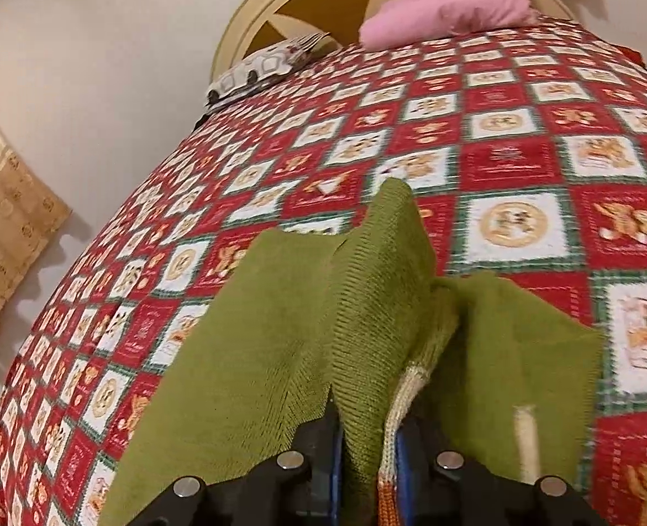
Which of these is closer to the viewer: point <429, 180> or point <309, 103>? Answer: Should be point <429, 180>.
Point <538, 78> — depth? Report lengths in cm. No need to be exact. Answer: The camera is 38cm from point <538, 78>.
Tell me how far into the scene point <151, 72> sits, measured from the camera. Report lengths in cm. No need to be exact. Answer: Depth: 175cm.
